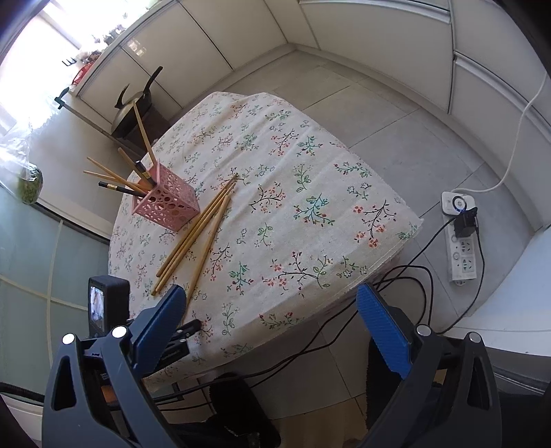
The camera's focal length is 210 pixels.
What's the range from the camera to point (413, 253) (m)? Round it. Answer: About 0.41 metres
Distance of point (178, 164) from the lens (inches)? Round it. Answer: About 18 inches
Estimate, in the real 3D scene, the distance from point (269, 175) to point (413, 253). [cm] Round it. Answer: About 37 centimetres
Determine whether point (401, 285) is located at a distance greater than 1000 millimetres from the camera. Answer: No
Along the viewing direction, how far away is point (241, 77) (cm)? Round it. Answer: About 113 centimetres
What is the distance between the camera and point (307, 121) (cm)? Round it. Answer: About 34 centimetres
